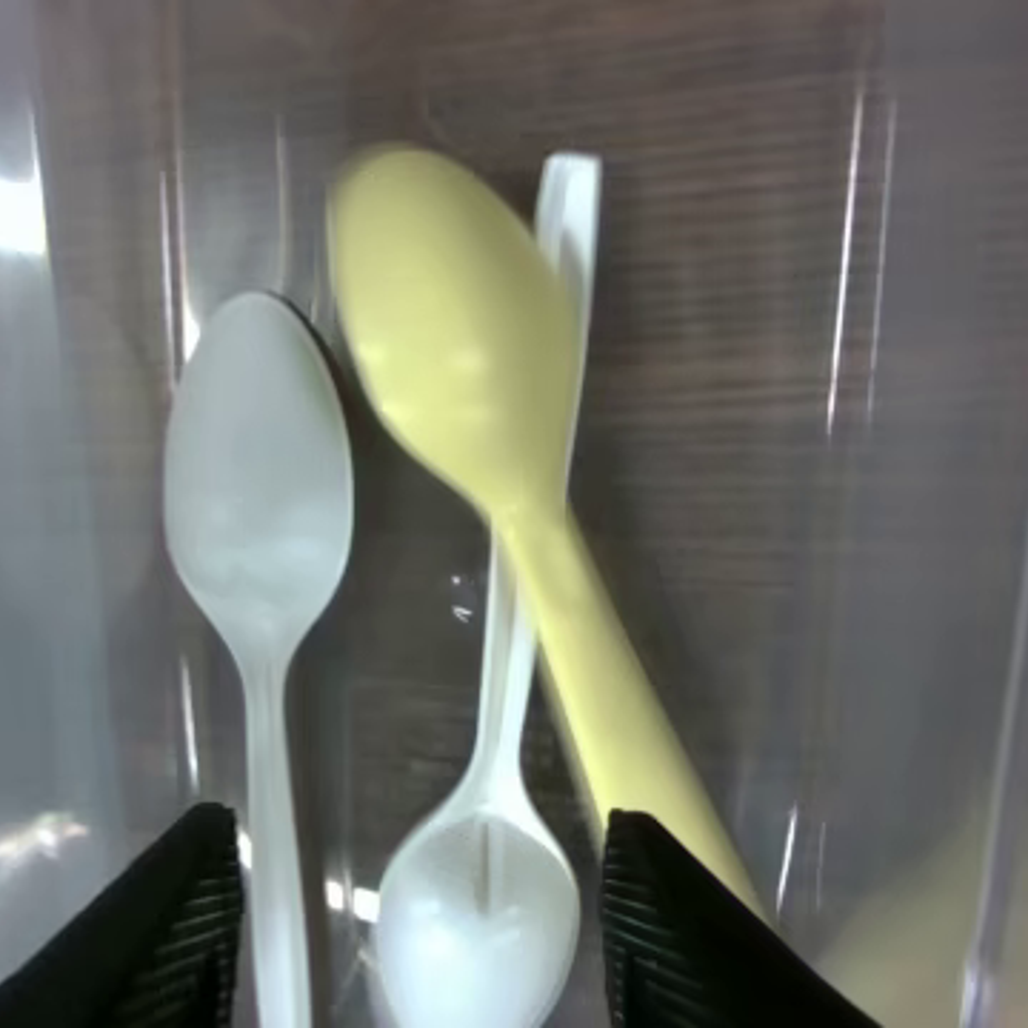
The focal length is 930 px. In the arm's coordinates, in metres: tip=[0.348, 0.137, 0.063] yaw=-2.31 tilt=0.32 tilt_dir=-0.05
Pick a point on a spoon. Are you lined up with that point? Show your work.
Spoon: at (261, 455)
Where the gripper would land: (500, 649)
Error right in the picture ≈ -0.039 m
Error up in the picture ≈ 0.032 m
Picture right, in the arm's axes = (cos(yaw), sin(yaw)) = (cos(-2.31), sin(-2.31)) = (-0.674, -0.739)
Picture up, in the arm's axes = (-sin(yaw), cos(yaw)) = (0.739, -0.674)
Move = error right × picture right + error up × picture up = -0.039 × (-0.674, -0.739) + 0.032 × (0.739, -0.674) = (0.050, 0.007) m
Target = tip + move = (0.348, 0.137) + (0.050, 0.007) = (0.398, 0.144) m
Length of the move = √(0.050² + 0.007²) = 0.050 m
Lined up (within 0.02 m)? 0.050 ≥ 0.02, so no
